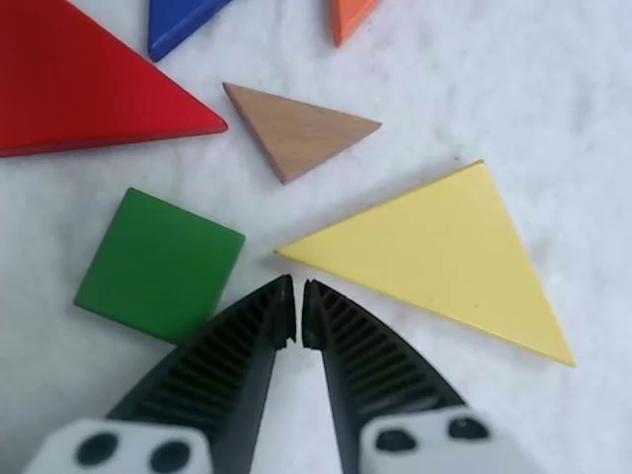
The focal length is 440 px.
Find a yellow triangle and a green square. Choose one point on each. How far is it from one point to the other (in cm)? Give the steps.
Yellow triangle: at (444, 257), depth ≈ 13.5 cm
Green square: at (158, 265), depth ≈ 12.1 cm
Difference in the image plane ≈ 8.2 cm
Depth difference = 13.5 − 12.1 = 1.4 cm
Total distance = √(difference in the image plane² + depth difference²) = √(8.2² + 1.4²) = 8.3 cm
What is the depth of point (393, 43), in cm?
14.3
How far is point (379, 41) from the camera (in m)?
0.142
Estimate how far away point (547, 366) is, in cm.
14.0
